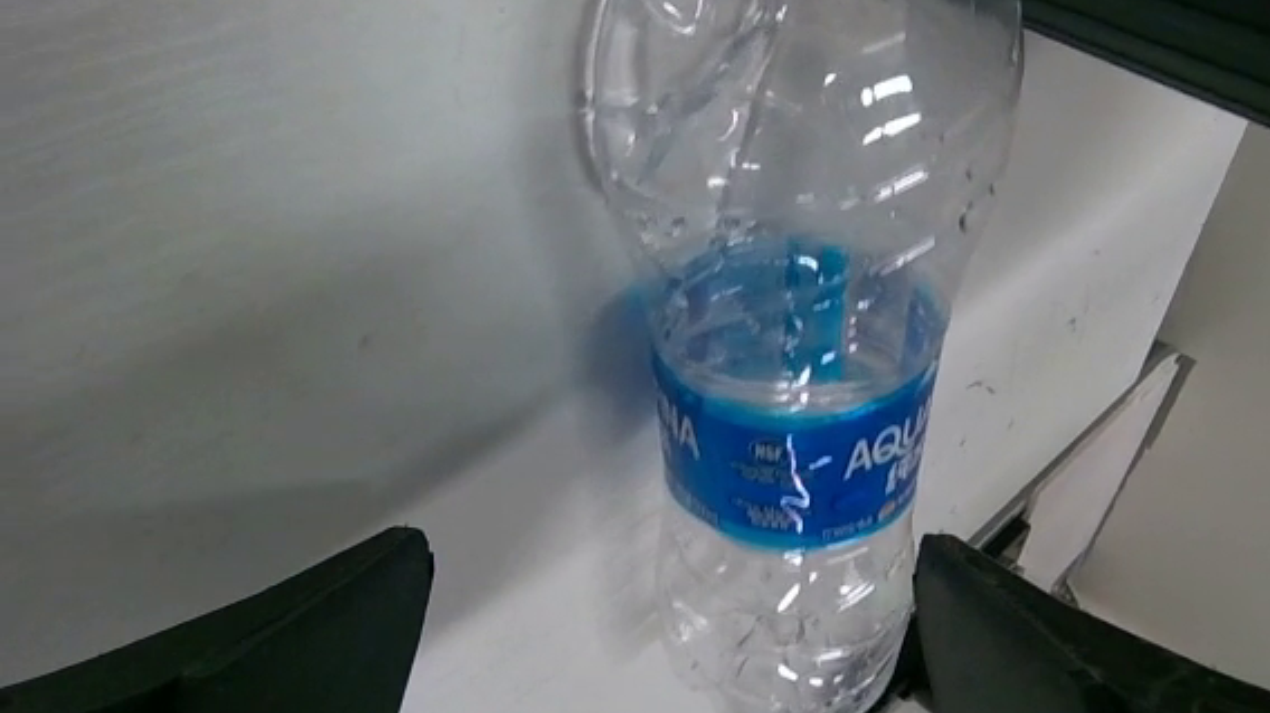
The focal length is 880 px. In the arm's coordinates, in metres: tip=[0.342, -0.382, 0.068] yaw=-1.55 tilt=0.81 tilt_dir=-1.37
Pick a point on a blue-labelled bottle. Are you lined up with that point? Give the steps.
Blue-labelled bottle: at (788, 262)
Where the gripper would land if lowered vertically: (498, 420)
Offset right in the image ≈ 0.049 m
Offset up in the image ≈ 0.027 m
Image right, in the arm's axes = (cos(yaw), sin(yaw)) = (cos(-1.55), sin(-1.55)) = (0.021, -1.000)
Image up, in the arm's axes = (-sin(yaw), cos(yaw)) = (1.000, 0.021)
Move = offset right × image right + offset up × image up = 0.049 × (0.021, -1.000) + 0.027 × (1.000, 0.021) = (0.028, -0.048) m
New position = tip + move = (0.342, -0.382) + (0.028, -0.048) = (0.370, -0.430) m
Distance to move = √(0.028² + (-0.048)²) = 0.056 m
Lined up (within 0.02 m)? 0.056 ≥ 0.02, so no
